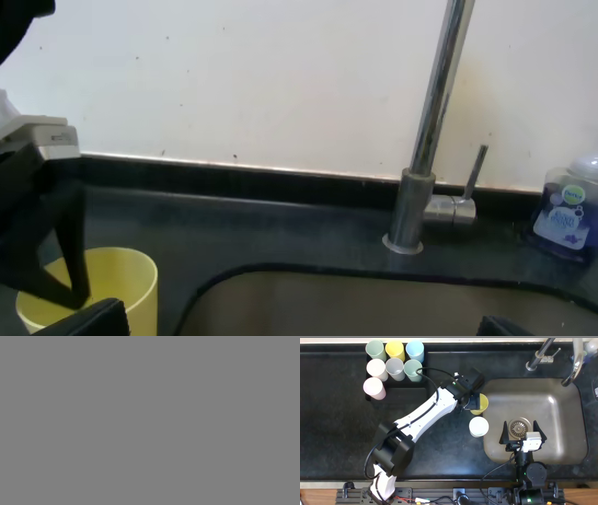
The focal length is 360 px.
1. Is the blue soap bottle @ x=571, y=214 left or right of the robot hand?
[A] right
[B] left
A
2. Along the direction of approach, how far does the blue soap bottle @ x=571, y=214 lie ahead of the tips?
[A] 14.8 centimetres
[B] 28.3 centimetres
[C] 7.8 centimetres
[D] 4.1 centimetres
B
